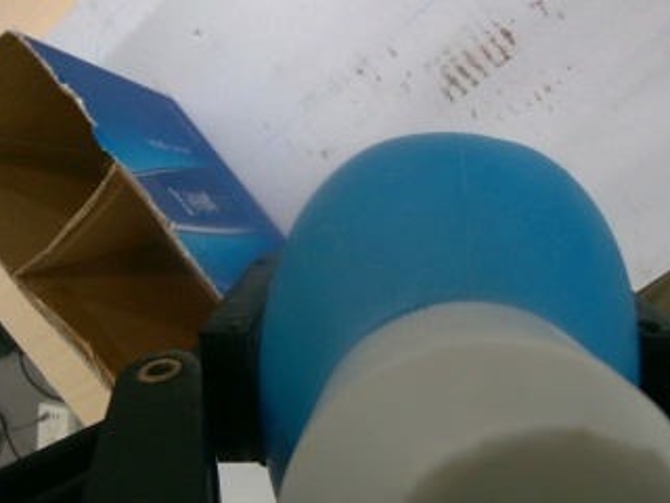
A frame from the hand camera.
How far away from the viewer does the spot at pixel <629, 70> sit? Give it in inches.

13.6 inches

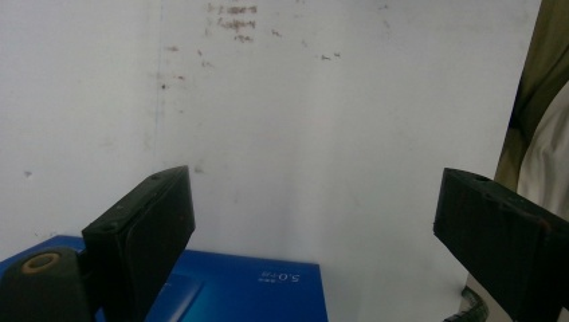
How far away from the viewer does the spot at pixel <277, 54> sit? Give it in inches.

9.4 inches

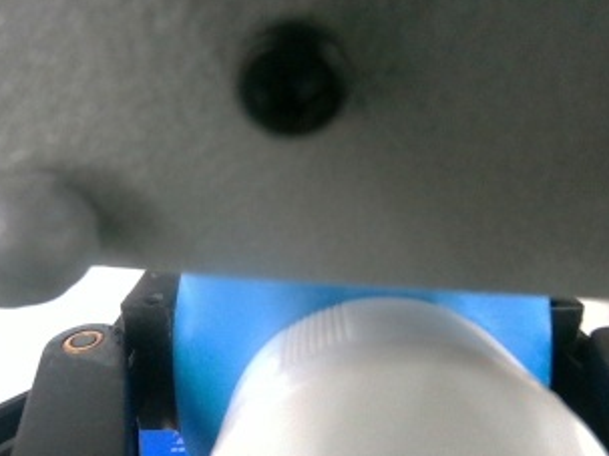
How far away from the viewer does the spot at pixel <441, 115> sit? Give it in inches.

1.7 inches

